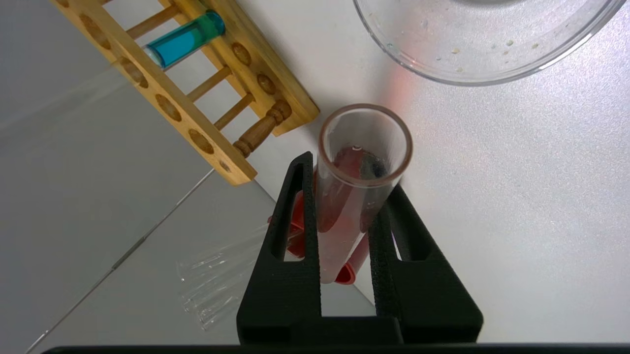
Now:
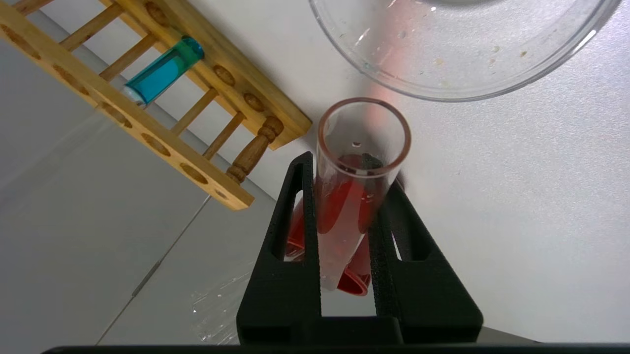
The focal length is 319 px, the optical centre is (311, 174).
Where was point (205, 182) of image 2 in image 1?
[211, 151]
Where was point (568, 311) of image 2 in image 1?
[540, 325]
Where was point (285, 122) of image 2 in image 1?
[294, 107]
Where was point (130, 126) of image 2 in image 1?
[145, 85]
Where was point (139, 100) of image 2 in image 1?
[157, 63]
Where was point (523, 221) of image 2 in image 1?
[510, 225]
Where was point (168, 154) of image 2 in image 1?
[179, 119]
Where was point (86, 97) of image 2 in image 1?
[106, 51]
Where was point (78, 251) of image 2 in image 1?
[64, 216]
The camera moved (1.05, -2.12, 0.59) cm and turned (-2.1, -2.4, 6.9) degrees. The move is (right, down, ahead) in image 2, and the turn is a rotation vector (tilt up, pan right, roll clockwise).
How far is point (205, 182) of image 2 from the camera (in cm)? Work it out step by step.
Same point in image 1: (211, 151)
Lens distortion: small
Without the rotation = (211, 151) rotated by (2.1, 2.4, -6.9) degrees = (223, 151)
Shift in y = 151 − 182 = -31 px
Pixels from centre = 151 − 174 = -23 px
Depth = (focal length × move down − pixels from centre × move ahead) ÷ shift = (319 × (-2.12) − (-23) × 0.59) ÷ (-31) = (-676.28 − (-13.57)) ÷ (-31) = -662.71 ÷ (-31) = 21.4 cm
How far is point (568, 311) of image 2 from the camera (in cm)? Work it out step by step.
Same point in image 1: (540, 325)
Lens distortion: small
Without the rotation = (540, 325) rotated by (2.1, 2.4, -6.9) degrees = (573, 286)
Shift in y = 286 − 311 = -25 px
Pixels from centre = 286 − 174 = 112 px
Depth = (focal length × move down − pixels from centre × move ahead) ÷ shift = (319 × (-2.12) − 112 × 0.59) ÷ (-25) = (-676.28 − 66.08) ÷ (-25) = -742.36 ÷ (-25) = 29.7 cm
